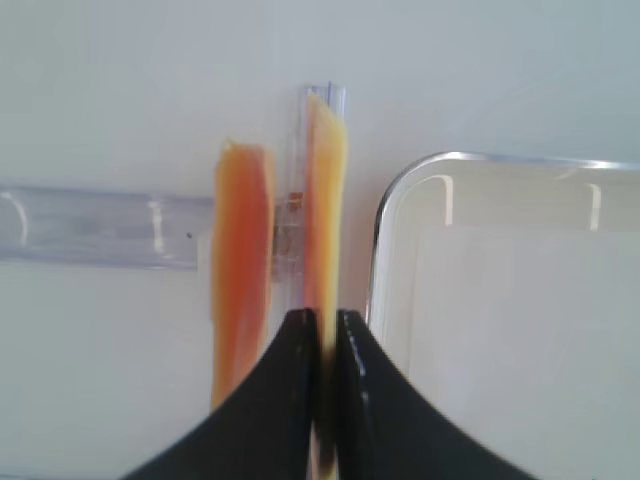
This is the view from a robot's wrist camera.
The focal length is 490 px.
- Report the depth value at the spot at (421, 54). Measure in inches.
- Approximately 8.3 in
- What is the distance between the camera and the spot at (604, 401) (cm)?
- Approximately 24.1 cm
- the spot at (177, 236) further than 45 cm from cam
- No
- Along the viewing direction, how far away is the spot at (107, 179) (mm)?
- Approximately 226 mm
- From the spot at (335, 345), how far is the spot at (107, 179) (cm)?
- Approximately 16.6 cm
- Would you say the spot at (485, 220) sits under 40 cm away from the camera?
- Yes
